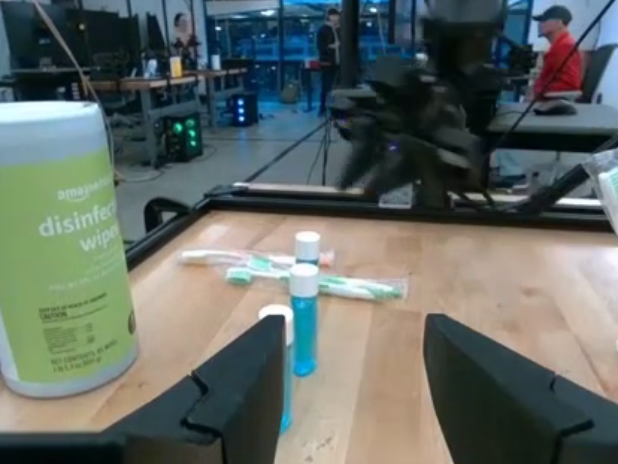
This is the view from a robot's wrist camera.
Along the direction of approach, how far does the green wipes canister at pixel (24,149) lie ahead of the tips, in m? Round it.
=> Roughly 0.22m.
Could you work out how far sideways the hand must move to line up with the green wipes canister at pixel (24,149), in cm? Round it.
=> Left 20cm.
